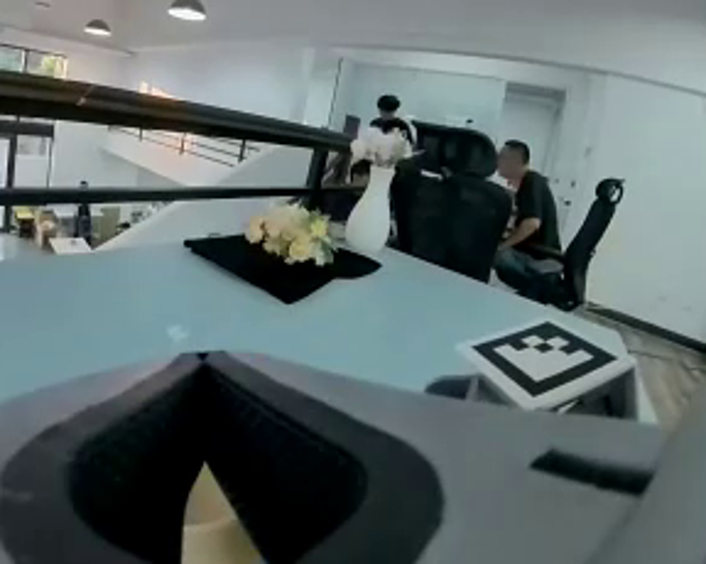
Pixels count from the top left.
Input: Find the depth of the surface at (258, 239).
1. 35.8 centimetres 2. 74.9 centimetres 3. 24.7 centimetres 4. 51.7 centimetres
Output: 2
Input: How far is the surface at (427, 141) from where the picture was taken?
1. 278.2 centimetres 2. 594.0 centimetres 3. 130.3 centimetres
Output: 3
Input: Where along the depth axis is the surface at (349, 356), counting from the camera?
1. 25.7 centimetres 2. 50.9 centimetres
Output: 2
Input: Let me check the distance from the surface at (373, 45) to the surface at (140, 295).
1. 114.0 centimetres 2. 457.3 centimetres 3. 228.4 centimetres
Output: 2
